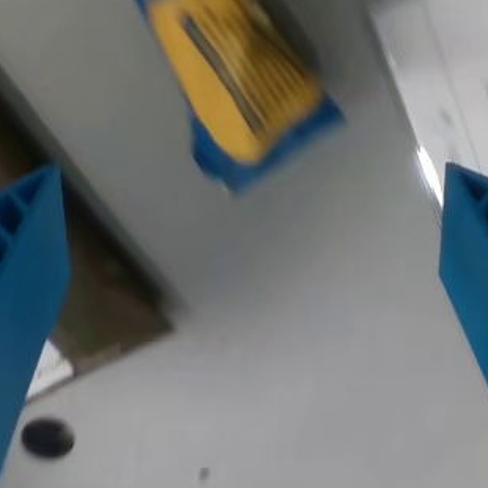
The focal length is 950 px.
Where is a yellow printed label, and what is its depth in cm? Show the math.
Location: (247, 87)
Edge pixels: (182, 88), (278, 33)
Span in pixels = √((278 − 182)² + (88 − 33)²) = 111 px
True span ≈ 2.9 cm
Depth = focal length × true span ÷ span in pixels = 950 × 2.9 ÷ 111 = 24.8 cm
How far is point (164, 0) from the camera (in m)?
0.23
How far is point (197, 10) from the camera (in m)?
0.23
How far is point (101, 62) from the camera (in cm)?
27.1
